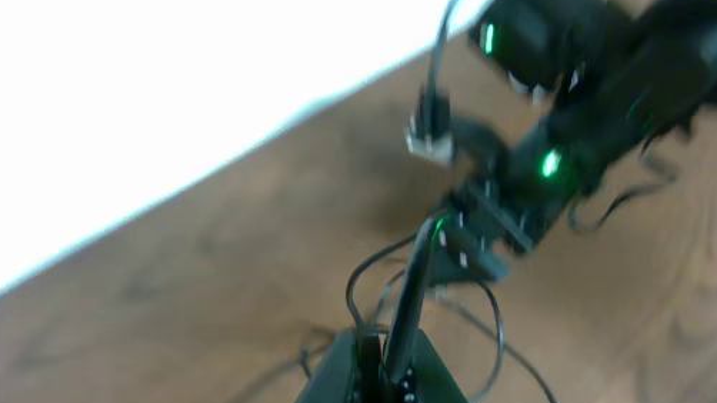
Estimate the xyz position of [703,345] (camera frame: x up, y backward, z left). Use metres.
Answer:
(-0.154, -0.477, -0.369)

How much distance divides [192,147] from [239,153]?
0.213ft

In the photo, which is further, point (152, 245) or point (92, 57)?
point (152, 245)

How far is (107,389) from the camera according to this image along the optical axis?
464 millimetres

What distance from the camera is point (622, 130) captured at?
25.2cm

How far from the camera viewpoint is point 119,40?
1.488 feet

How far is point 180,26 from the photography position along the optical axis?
0.486 meters

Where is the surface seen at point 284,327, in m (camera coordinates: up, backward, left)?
(-0.133, -0.499, 0.077)

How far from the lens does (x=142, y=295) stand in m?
0.522

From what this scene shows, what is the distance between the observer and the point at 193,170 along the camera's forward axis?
0.620m

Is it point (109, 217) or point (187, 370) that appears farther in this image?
point (109, 217)

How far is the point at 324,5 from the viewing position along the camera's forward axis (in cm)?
59.8

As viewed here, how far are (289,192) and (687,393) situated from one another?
0.491 m

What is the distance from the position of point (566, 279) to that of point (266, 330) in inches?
13.42

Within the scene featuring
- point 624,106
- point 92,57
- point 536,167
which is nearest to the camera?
point 624,106

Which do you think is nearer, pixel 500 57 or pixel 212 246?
pixel 500 57

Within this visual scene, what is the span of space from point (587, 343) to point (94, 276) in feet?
1.790

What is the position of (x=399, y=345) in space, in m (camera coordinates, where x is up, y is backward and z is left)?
(-0.025, -0.080, -0.007)

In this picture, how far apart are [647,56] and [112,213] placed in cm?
57.2

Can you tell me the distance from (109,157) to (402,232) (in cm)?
34.3

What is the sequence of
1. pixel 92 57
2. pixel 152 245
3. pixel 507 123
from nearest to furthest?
pixel 92 57
pixel 152 245
pixel 507 123

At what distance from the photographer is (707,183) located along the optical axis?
1.978 feet

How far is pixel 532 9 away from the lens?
0.823 ft
